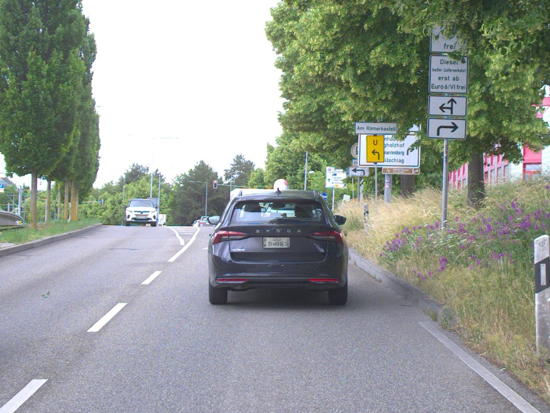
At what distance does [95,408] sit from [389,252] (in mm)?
13711

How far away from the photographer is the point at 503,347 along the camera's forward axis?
1019cm

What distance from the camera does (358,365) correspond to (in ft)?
33.3

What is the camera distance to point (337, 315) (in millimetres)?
14227

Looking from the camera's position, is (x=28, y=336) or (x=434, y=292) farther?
(x=434, y=292)

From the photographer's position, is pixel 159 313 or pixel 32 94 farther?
pixel 32 94

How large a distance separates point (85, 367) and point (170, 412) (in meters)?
2.01

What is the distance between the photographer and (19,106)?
41900 millimetres

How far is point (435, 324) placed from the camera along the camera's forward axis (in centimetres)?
1318

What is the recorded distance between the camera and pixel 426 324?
13165mm

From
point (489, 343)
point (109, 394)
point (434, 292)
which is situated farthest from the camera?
point (434, 292)

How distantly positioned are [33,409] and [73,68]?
34.8m

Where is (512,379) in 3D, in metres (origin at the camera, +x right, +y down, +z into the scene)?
(1.89, 1.37, 9.50)

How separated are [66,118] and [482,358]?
32799mm

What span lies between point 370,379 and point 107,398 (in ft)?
7.06

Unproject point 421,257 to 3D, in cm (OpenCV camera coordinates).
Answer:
(224, 77, 1823)

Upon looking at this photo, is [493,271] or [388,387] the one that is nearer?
[388,387]

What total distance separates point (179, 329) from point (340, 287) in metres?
2.19

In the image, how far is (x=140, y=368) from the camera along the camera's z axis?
391 inches

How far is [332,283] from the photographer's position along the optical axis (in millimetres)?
13797

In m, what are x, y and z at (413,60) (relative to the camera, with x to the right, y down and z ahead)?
(3.08, -3.22, 26.39)

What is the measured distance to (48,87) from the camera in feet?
136

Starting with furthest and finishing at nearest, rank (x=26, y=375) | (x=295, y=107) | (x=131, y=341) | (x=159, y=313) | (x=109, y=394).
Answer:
(x=295, y=107), (x=159, y=313), (x=131, y=341), (x=26, y=375), (x=109, y=394)
